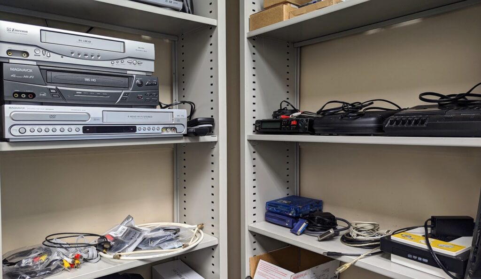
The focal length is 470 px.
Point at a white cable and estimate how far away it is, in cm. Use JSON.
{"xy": [160, 252], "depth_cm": 103.5}
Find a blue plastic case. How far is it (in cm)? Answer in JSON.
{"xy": [294, 206], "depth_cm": 116.3}
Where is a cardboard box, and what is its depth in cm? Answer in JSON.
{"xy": [292, 265], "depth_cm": 128.2}
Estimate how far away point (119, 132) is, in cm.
97.7
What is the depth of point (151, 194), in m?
1.274
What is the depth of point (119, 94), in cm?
99.1
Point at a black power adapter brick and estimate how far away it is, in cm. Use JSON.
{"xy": [452, 226], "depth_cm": 92.6}
